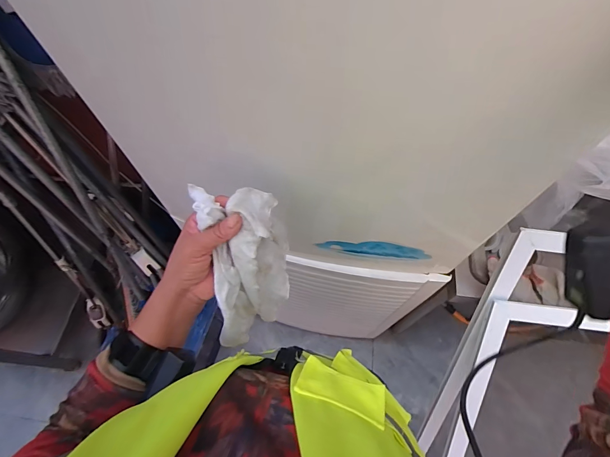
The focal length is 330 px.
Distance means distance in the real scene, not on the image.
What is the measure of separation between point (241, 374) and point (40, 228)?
100.5 cm

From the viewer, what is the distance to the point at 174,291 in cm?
36.1

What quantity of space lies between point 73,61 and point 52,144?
46.3 cm

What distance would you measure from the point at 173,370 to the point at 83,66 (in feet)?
1.274

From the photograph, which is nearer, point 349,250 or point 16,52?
point 349,250

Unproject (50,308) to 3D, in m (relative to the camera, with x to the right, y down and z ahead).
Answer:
(-0.978, 0.310, 1.281)

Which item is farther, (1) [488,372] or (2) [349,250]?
(1) [488,372]

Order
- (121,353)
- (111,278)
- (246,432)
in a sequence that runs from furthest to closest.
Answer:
(111,278) → (121,353) → (246,432)

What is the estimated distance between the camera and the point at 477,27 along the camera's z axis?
519mm

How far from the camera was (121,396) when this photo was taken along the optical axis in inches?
13.91

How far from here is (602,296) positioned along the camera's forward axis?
236 millimetres

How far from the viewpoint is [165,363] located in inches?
13.82

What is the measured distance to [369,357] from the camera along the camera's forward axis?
1.401 m

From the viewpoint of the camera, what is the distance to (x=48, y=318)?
1.284 m

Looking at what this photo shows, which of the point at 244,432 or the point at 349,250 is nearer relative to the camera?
the point at 244,432

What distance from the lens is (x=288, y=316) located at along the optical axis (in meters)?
1.405

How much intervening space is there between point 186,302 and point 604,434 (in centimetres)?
37.3

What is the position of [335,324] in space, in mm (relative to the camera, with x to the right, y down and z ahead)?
(133, 418, 1446)

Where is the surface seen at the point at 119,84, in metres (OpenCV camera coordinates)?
(-0.274, -0.213, 0.493)

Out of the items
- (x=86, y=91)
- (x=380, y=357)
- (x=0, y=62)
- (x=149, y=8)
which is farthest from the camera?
(x=380, y=357)

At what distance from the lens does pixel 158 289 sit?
1.198 ft

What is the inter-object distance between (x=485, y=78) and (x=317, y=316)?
3.646 ft
